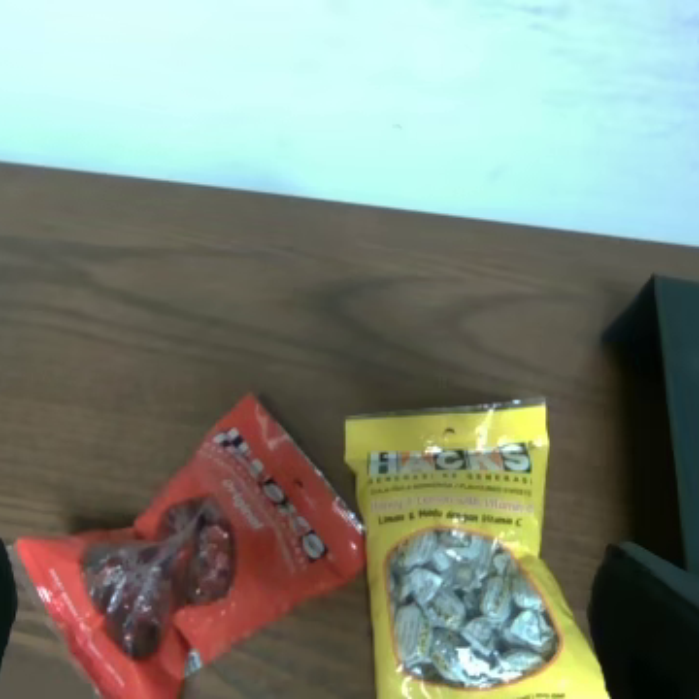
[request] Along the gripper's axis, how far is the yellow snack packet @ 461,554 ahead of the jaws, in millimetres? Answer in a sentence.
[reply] Only counting the approach direction, the yellow snack packet @ 461,554 is forward of the fingertip plane by 172mm.
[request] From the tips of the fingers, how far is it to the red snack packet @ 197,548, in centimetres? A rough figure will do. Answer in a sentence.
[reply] The Euclidean distance from the gripper fingertips to the red snack packet @ 197,548 is 23cm.
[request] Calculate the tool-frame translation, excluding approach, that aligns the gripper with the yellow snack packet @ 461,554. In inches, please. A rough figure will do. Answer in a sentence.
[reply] To center the yellow snack packet @ 461,554 on the tool axis, the gripper moves 3in to the right and 6in down.
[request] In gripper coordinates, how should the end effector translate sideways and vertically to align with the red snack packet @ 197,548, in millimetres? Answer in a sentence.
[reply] Aligning the claw with the red snack packet @ 197,548 in the gripper's own frame takes 49mm to the left and 151mm down.
